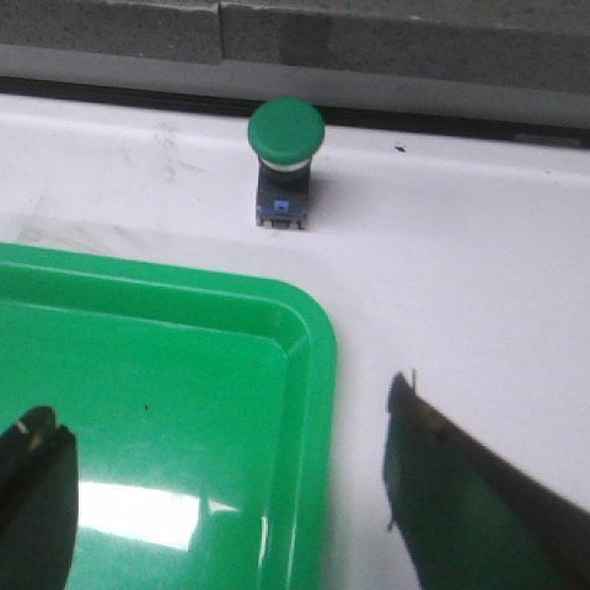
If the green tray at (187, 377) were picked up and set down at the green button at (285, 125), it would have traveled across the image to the right.
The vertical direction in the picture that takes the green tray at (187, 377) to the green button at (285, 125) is up.
